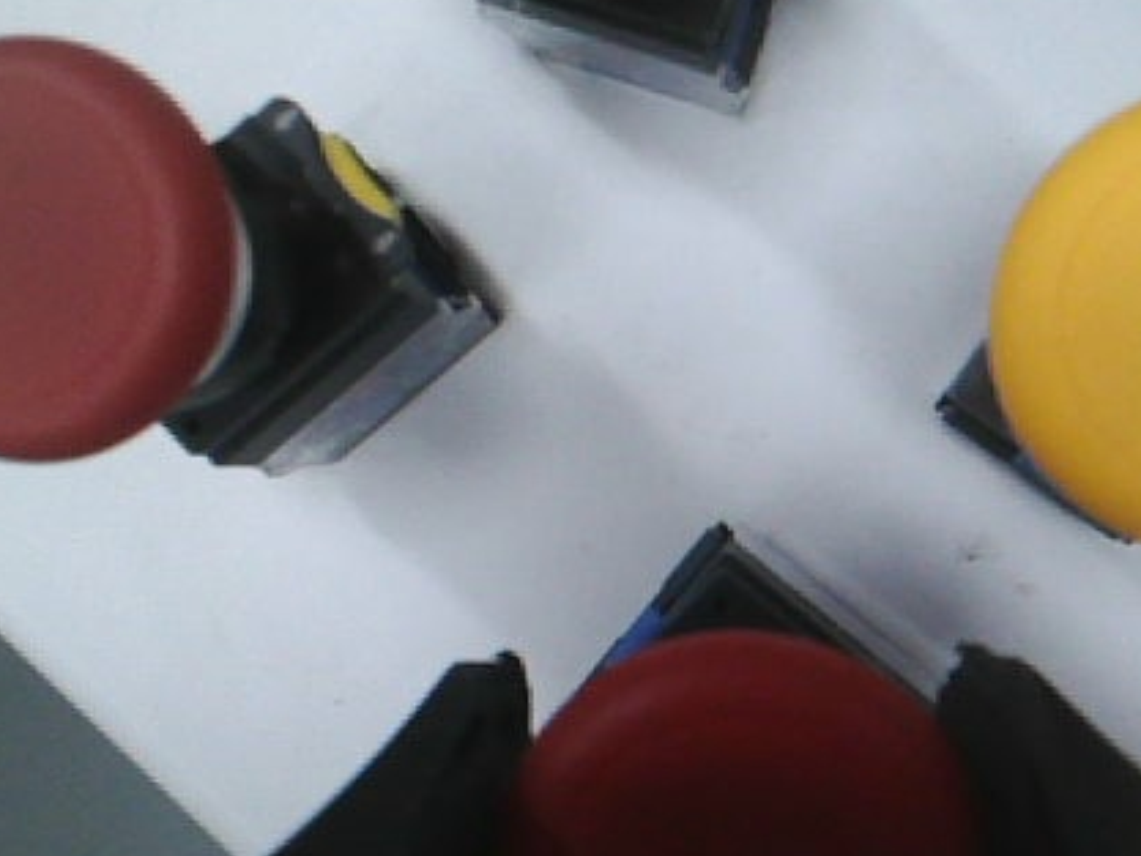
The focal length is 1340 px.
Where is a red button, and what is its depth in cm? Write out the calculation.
Position in the image: (45, 220)
Edge pixels: (45, 39), (45, 458)
Size in the image = 458 − 39 = 419 px
Real size ≈ 3.7 cm
Distance from the camera = focal length × real size / size in the image = 1340 × 3.7 / 419 = 11.8 cm
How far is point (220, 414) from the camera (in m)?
0.156
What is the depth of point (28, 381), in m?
0.120
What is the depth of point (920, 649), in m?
0.184
